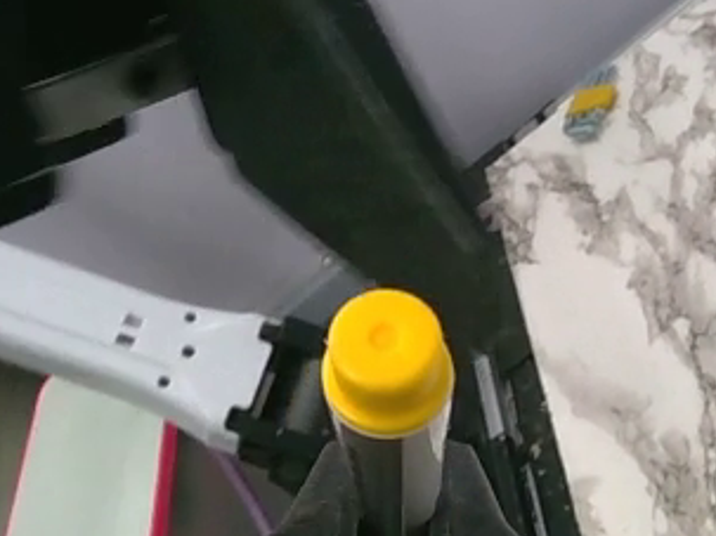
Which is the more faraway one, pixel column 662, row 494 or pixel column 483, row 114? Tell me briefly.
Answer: pixel column 483, row 114
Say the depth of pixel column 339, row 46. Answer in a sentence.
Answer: That's 10.0 cm.
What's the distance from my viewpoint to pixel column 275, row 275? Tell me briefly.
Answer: Depth: 82.0 cm.
